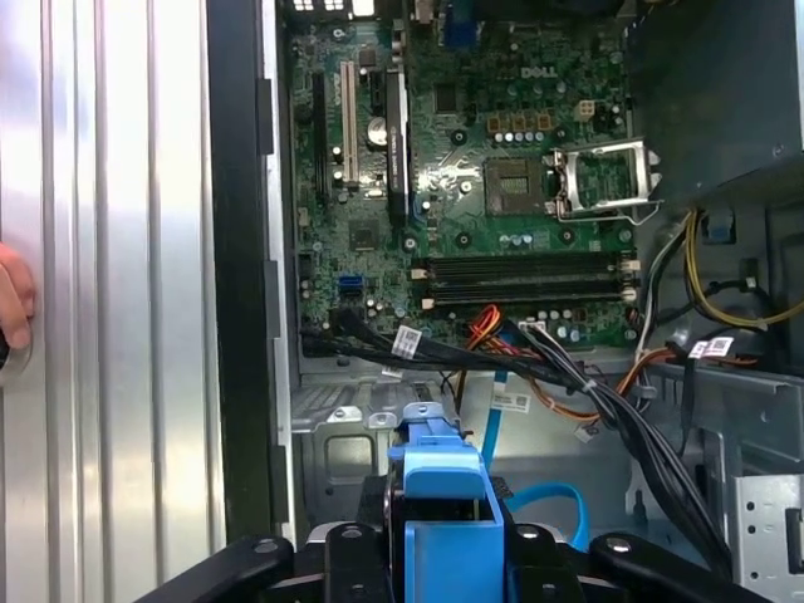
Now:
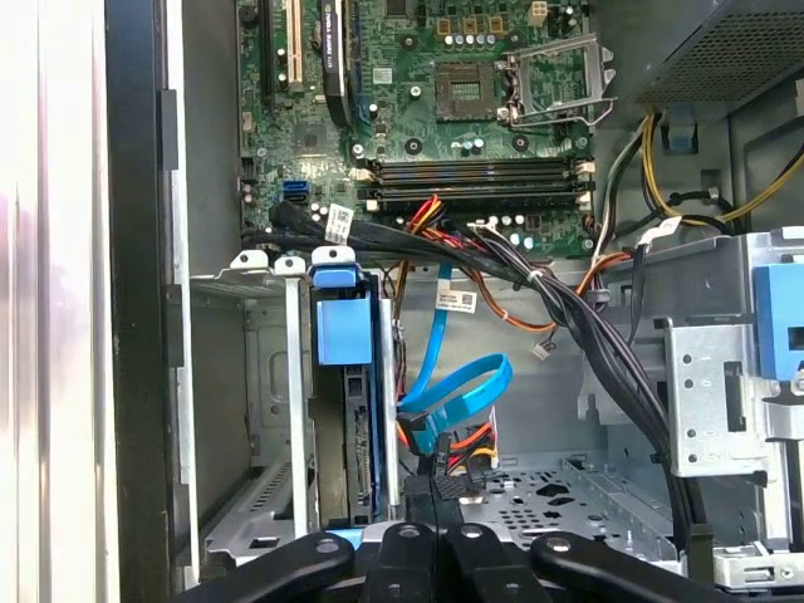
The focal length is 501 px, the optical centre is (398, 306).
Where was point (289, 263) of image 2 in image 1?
[381, 418]
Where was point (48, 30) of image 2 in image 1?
[107, 122]
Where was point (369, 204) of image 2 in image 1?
[425, 302]
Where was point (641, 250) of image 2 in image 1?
[690, 363]
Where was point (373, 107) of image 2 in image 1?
[426, 204]
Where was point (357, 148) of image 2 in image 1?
[410, 243]
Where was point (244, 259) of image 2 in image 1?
[339, 414]
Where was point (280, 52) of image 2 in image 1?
[336, 150]
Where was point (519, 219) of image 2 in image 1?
[566, 313]
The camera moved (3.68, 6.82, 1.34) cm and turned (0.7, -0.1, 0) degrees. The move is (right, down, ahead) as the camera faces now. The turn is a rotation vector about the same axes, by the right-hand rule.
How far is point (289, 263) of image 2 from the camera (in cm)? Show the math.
In image 1: (381, 418)
Lens distortion: small
Without the rotation = (381, 418) rotated by (-0.7, 0.1, 0) degrees = (382, 424)
Parallax in y = 424 - 263 = 161 px
Pixels from centre = 424 - 306 = 118 px
Depth = (focal length * move down - pixels from centre * move ahead) / parallax = (501 * 6.82 - 118 * 1.34) / 161 = (3416.82 - 158.12) / 161 = 3258.7 / 161 = 20.2 cm
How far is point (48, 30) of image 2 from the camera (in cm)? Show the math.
In image 1: (107, 122)
Lens distortion: small
Without the rotation = (107, 122) rotated by (-0.7, 0.1, 0) degrees = (109, 129)
Parallax in y = 129 - 30 = 99 px
Pixels from centre = 129 - 306 = -177 px
Depth = (focal length * move down - pixels from centre * move ahead) / parallax = (501 * 6.82 - (-177) * 1.34) / 99 = (3416.82 - (-237.18)) / 99 = 3654 / 99 = 36.9 cm
